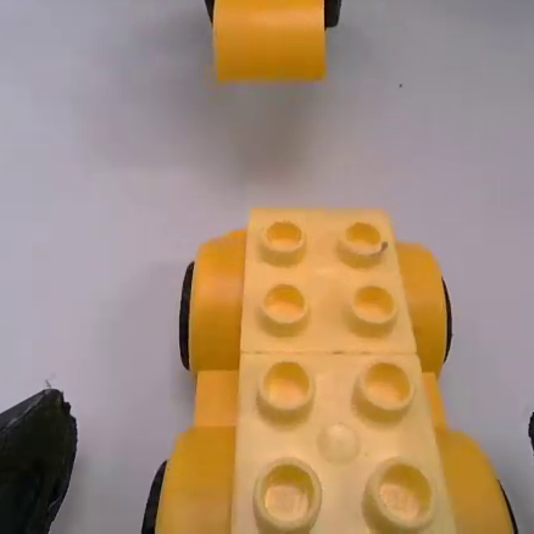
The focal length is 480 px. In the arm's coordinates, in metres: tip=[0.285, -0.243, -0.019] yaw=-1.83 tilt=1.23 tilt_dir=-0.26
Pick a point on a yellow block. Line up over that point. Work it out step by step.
Yellow block: at (267, 18)
Where the gripper would land: (298, 418)
Offset right in the picture ~ -0.008 m
Offset up in the picture ~ 0.100 m
Picture right, in the arm's axes = (cos(yaw), sin(yaw)) = (cos(-1.83), sin(-1.83)) = (-0.256, -0.967)
Picture up, in the arm's axes = (-sin(yaw), cos(yaw)) = (0.967, -0.256)
Move = offset right * picture right + offset up * picture up = -0.008 * (-0.256, -0.967) + 0.100 * (0.967, -0.256) = (0.099, -0.018) m
New position = tip + move = (0.285, -0.243) + (0.099, -0.018) = (0.384, -0.261) m
Length of the move = sqrt(0.099**2 + (-0.018)**2) = 0.101 m
Already lined up (within 0.02 m)? 0.101 >= 0.02, so no
